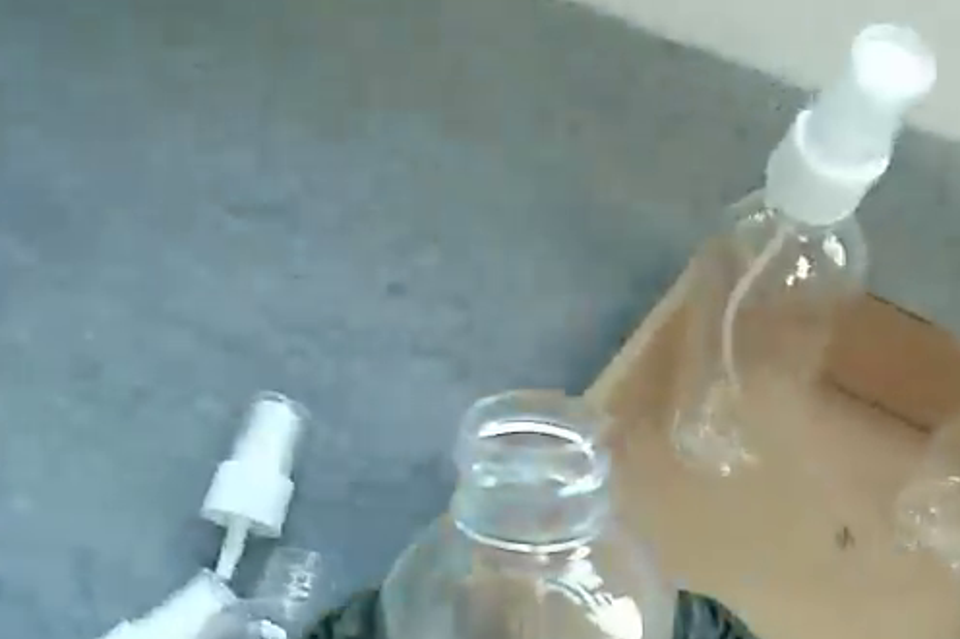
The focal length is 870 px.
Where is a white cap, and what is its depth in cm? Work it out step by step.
Pixel: (833, 155)
Edges: (816, 101), (890, 150)
Span in the image = √((890 - 816)² + (150 - 101)²) = 89 px
Real span ≈ 2.0 cm
Distance = focal length × real span / span in the image = 870 × 2.0 / 89 = 19.6 cm
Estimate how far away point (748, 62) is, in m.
0.42
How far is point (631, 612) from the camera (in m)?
0.11
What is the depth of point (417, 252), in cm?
33.8
